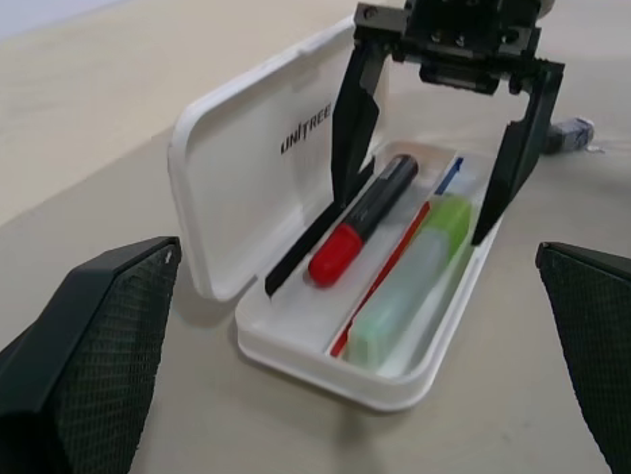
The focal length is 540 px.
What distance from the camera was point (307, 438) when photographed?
0.651 feet

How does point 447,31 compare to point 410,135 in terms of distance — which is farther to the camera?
point 410,135

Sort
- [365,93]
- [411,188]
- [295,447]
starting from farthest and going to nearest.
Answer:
[411,188] → [365,93] → [295,447]

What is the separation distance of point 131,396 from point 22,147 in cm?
40.9

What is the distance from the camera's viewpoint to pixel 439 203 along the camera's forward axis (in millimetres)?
290

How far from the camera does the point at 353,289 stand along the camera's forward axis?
0.263 metres

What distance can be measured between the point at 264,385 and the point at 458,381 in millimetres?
79

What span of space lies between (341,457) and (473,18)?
0.176 metres

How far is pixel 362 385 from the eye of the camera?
0.199m

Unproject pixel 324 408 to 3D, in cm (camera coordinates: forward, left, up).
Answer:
(20.9, -0.4, -6.7)

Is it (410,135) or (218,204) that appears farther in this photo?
(410,135)

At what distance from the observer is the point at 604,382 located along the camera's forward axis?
8.0 centimetres

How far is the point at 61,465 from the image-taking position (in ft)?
0.202

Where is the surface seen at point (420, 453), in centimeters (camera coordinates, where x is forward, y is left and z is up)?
(19.1, -3.8, -7.7)

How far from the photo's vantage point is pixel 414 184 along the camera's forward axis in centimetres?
33.4

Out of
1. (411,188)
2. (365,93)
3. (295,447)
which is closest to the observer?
(295,447)

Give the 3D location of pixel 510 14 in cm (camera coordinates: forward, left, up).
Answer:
(21.2, -7.9, 9.1)

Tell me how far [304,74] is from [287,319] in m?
0.115

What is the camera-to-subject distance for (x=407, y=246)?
271 millimetres

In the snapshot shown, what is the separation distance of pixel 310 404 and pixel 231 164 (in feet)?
0.332

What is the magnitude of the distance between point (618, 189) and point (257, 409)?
25.5cm

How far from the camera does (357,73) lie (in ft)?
0.805

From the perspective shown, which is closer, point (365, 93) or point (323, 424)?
point (323, 424)
